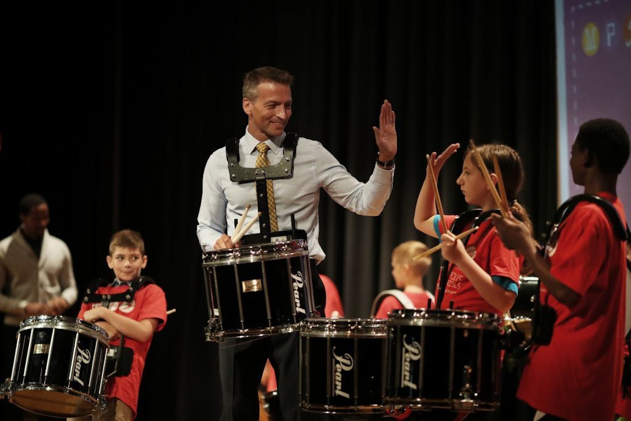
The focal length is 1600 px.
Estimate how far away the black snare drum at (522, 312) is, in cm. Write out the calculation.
Edges: (536, 277), (526, 338)
Real span ≈ 27.4 cm
Apparent span = √((536 − 526)² + (338 − 277)²) = 62 px
Distance from the camera = focal length × real span ÷ apparent span = 1600 × 27.4 ÷ 62 = 707.1 cm
